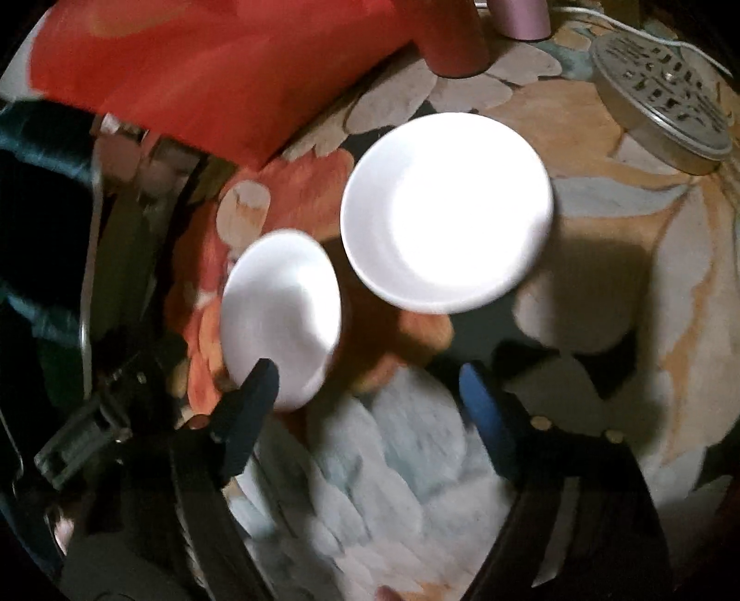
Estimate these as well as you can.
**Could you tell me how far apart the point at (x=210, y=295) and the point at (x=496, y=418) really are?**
30.7 centimetres

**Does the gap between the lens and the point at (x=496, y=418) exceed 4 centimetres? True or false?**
True

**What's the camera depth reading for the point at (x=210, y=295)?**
29.0 centimetres

